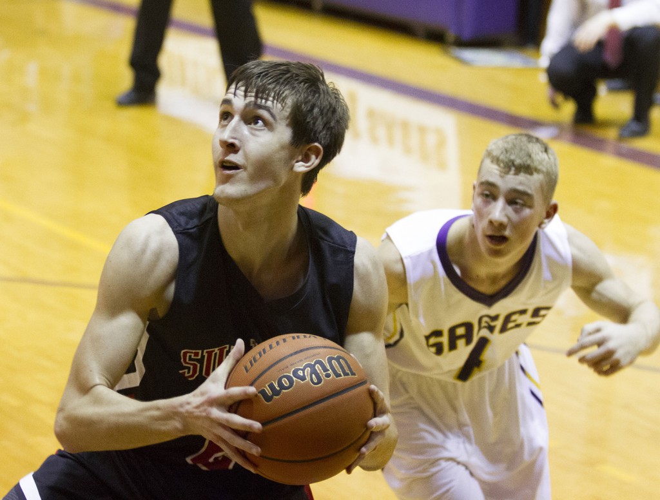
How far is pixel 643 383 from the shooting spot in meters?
8.95

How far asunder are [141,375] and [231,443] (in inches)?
43.1

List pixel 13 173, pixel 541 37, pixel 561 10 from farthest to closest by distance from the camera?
1. pixel 541 37
2. pixel 561 10
3. pixel 13 173

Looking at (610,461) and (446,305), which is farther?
(610,461)

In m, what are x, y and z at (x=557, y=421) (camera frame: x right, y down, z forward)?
(0.97, 0.73, 8.27)

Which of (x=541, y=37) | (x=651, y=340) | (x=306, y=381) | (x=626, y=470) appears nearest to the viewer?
(x=306, y=381)

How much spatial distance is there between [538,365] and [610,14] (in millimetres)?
7256

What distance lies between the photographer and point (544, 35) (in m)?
22.3

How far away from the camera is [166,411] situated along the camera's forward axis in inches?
170

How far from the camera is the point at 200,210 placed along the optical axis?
5.11 metres

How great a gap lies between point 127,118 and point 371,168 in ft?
7.89

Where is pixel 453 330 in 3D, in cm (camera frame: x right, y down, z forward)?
(40, 26, 633)

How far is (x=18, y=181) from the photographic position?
1259cm

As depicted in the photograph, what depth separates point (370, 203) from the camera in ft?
41.6

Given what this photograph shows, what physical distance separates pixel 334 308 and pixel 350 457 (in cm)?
62

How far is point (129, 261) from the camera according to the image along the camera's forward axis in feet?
15.6

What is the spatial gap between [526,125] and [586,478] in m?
9.14

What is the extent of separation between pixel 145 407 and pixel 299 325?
0.71 meters

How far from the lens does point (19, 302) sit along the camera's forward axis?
9.55 metres

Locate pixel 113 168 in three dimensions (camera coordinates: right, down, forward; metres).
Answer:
(-1.49, -0.56, 13.32)

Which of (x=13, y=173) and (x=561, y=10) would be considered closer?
(x=13, y=173)

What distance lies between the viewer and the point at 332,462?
4.60 metres

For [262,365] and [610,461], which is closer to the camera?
[262,365]
